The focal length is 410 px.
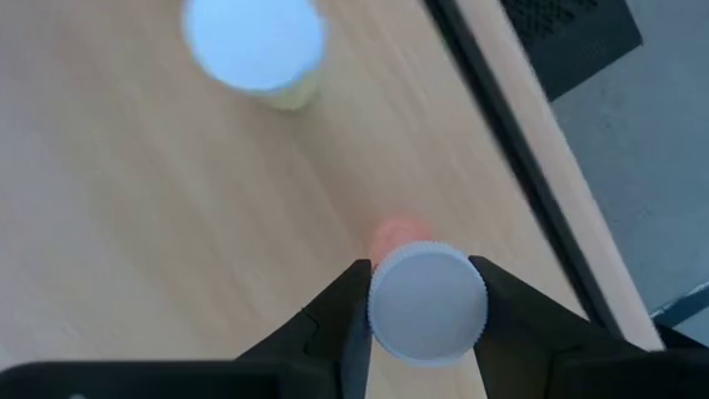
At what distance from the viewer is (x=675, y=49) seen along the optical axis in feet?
3.393

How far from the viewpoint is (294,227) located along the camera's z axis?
151 mm

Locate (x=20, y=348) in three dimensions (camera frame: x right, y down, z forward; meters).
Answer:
(-0.121, 0.054, 0.152)

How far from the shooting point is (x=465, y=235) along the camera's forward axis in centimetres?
15.5

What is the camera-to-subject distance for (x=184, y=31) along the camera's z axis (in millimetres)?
143

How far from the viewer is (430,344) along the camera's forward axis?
0.085 meters

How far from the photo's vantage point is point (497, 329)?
0.080 m

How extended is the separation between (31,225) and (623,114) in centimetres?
125.0

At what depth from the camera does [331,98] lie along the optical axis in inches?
5.78

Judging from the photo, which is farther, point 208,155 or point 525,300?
point 208,155

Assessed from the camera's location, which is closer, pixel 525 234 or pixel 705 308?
pixel 525 234

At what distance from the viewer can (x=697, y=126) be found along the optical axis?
3.487ft

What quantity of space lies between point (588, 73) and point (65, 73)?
1.654 feet

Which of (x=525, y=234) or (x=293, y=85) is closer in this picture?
(x=293, y=85)

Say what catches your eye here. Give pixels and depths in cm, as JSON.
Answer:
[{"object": "white cap", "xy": [251, 33], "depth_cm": 8.5}, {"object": "white-capped medicine bottle", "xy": [427, 302], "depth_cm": 8.5}]

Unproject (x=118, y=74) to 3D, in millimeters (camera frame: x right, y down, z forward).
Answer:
(-81, -43, 144)

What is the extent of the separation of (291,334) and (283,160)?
9.1 cm
